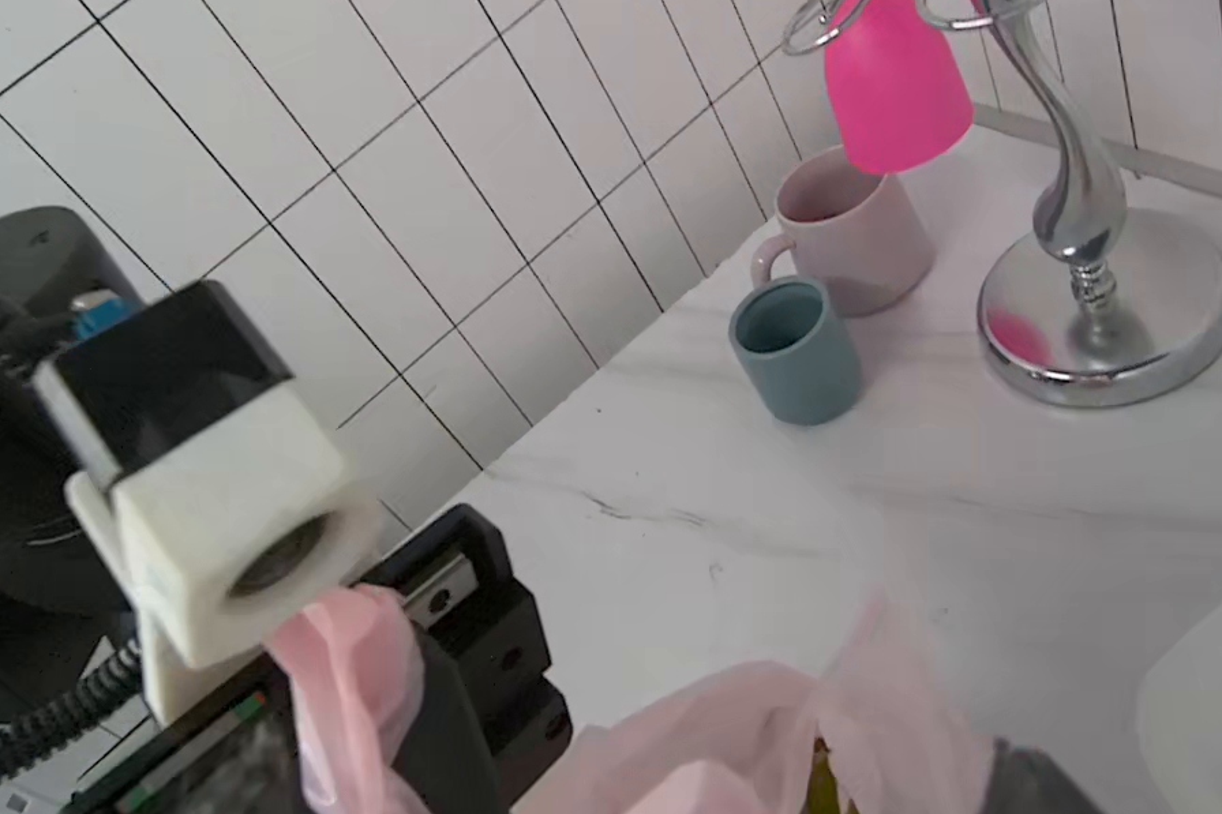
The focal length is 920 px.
In reality, the grey-blue cup is three inches wide.
The estimated depth of the chrome stand from the camera is twenty-two inches.
